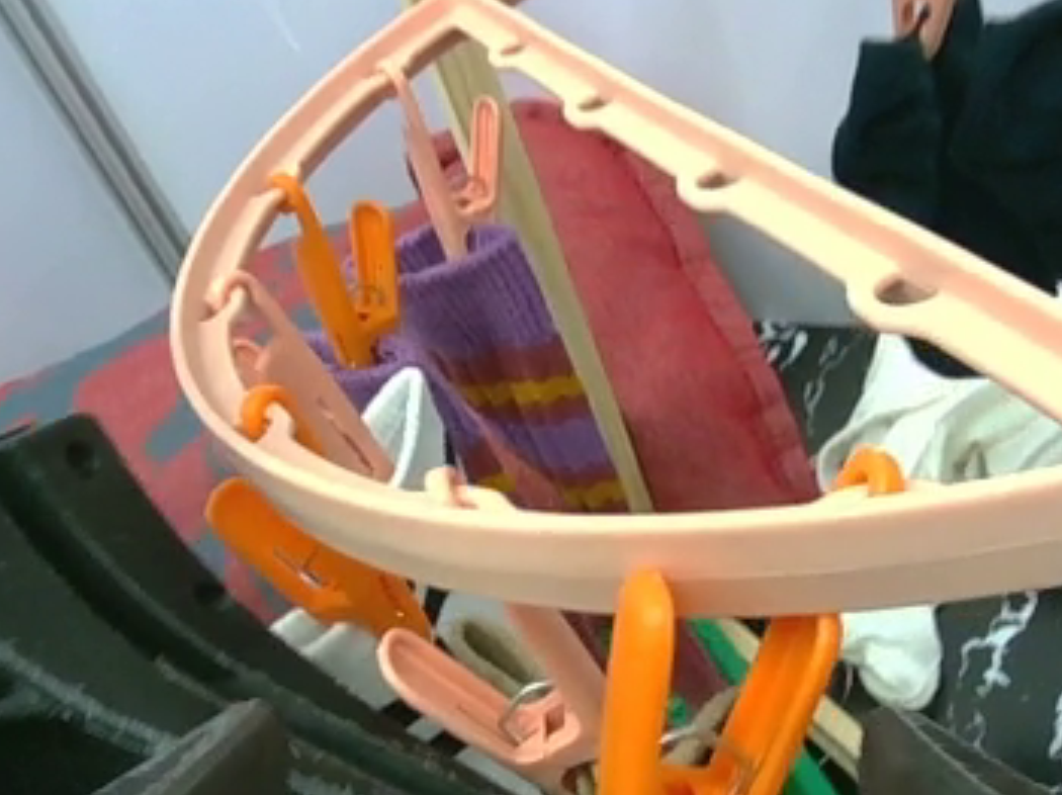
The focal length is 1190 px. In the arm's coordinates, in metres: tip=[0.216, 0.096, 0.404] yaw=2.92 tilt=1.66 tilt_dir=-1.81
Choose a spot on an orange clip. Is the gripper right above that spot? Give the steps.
Orange clip: at (641, 781)
Going straight down, the gripper lands: below the picture
Offset right in the picture ≈ 0.006 m
Offset up in the picture ≈ 0.001 m
Picture right, in the arm's axes = (cos(yaw), sin(yaw)) = (cos(2.92), sin(2.92)) = (-0.976, 0.220)
Picture up, in the arm's axes = (-sin(yaw), cos(yaw)) = (-0.220, -0.976)
Move = offset right · picture right + offset up · picture up = 0.006 · (-0.976, 0.220) + 0.001 · (-0.220, -0.976) = (-0.006, 0.000) m
Goal = tip + move = (0.216, 0.096) + (-0.006, 0.000) = (0.210, 0.096) m
Distance to move = √((-0.006)² + 0.000²) = 0.006 m
Lined up (within 0.02 m)? 0.006 < 0.02, so yes
